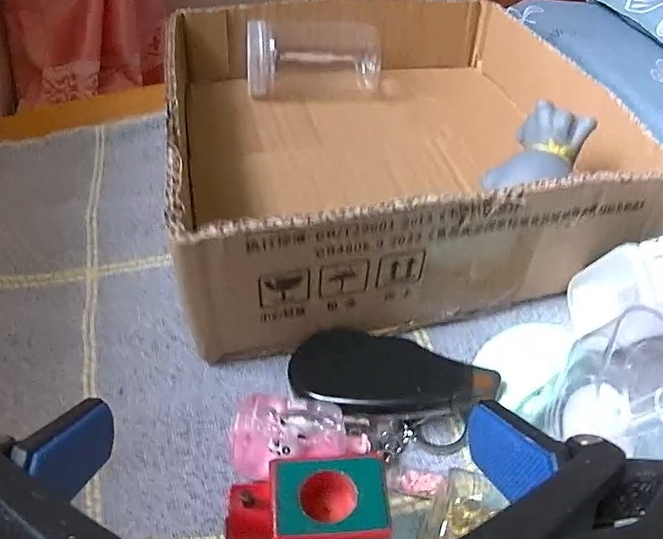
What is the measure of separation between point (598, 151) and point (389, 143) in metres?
0.13

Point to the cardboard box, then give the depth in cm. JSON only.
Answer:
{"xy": [447, 249], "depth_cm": 22.2}

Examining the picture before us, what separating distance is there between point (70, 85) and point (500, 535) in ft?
2.53

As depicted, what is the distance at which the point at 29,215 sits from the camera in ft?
0.97

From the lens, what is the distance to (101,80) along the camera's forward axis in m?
0.72

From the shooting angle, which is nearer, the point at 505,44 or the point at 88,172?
the point at 88,172

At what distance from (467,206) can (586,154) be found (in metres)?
0.16

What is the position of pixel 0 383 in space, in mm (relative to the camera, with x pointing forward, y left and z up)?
(218, 150, -52)

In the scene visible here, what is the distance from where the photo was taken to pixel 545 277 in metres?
0.26

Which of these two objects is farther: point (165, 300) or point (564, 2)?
point (564, 2)

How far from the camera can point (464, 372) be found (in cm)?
21.4

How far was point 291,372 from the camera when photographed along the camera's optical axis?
225 mm

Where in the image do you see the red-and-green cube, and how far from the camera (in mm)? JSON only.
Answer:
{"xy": [327, 507], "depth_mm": 156}

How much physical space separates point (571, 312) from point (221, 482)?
0.609ft

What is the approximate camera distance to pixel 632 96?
28.57 inches

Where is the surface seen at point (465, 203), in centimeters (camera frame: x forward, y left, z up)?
(20.7, -5.1, 2.5)

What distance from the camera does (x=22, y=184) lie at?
31.5 centimetres

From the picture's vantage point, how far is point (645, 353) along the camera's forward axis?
0.616 ft

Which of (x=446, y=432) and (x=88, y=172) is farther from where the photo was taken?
(x=88, y=172)
